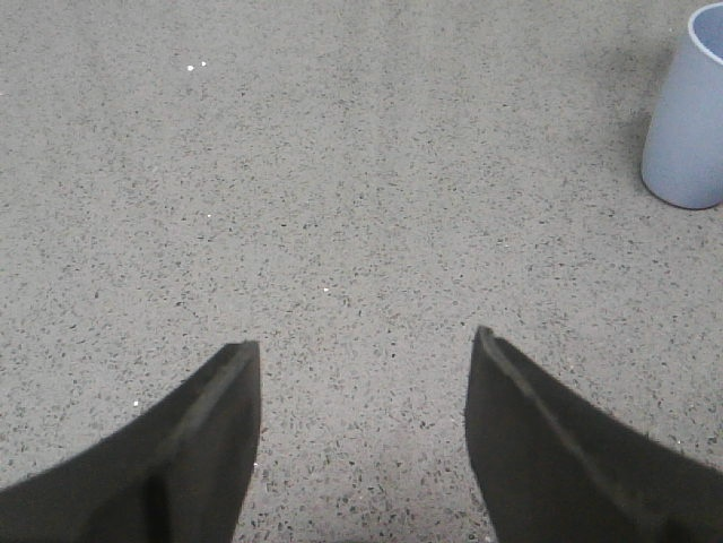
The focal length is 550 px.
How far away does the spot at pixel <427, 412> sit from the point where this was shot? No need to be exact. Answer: 28 cm
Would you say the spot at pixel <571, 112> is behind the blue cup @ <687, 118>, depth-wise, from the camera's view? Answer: yes
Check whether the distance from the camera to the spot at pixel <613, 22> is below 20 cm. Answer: no
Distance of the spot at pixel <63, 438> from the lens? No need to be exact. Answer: 27 cm
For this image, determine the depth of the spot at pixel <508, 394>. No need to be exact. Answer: 10 cm
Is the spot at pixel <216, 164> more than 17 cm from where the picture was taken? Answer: yes
